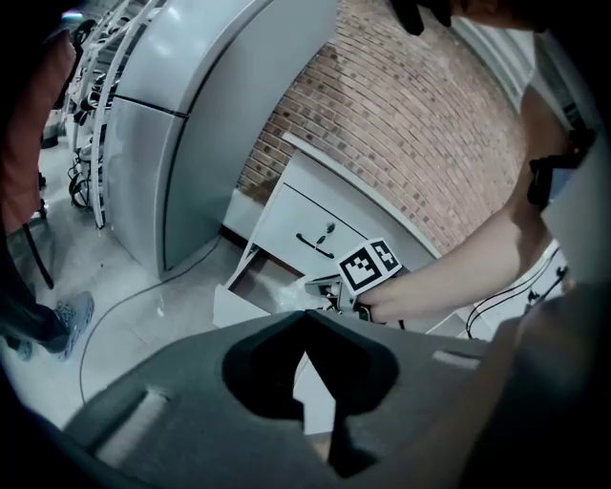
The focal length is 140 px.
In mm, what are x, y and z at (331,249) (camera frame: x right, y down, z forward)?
(69, 19, 381)

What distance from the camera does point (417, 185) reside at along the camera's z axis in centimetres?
74.8

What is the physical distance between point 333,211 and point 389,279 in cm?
19.6

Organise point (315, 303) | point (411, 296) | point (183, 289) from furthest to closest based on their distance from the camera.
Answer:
point (183, 289), point (315, 303), point (411, 296)

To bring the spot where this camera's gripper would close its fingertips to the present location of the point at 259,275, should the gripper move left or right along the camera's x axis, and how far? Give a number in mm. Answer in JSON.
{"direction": "left", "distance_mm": 183}

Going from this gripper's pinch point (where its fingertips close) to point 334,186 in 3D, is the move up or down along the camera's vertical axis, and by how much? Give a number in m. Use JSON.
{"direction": "up", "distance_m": 0.180}

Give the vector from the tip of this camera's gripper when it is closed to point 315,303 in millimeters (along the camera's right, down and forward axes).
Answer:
(14, 87, 209)

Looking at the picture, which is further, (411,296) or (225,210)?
(225,210)

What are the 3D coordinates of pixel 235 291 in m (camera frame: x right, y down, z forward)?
(-0.228, 0.159, 0.426)

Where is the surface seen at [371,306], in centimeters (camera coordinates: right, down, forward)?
(11.1, 10.7, 22.1)

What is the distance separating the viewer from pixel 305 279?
343 mm

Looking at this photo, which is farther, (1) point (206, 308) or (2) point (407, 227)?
(1) point (206, 308)

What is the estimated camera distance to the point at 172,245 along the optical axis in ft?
1.67

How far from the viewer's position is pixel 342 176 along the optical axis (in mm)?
255

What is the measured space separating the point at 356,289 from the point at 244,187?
3.094 feet

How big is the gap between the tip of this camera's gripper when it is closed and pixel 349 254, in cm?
13.3

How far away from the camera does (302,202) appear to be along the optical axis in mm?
338

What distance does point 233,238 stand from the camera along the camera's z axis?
100.1 centimetres

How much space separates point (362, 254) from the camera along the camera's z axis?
21.1 centimetres

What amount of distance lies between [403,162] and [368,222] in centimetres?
71.3

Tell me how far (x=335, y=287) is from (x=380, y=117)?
0.94 m

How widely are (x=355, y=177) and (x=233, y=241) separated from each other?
3.276ft

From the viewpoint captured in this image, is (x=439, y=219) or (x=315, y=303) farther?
(x=439, y=219)

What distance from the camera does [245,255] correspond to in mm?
426

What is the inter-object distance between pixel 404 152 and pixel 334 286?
0.92 metres

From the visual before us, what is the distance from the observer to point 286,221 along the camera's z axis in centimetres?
36.4

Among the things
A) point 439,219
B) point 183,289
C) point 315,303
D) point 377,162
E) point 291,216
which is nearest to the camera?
point 315,303
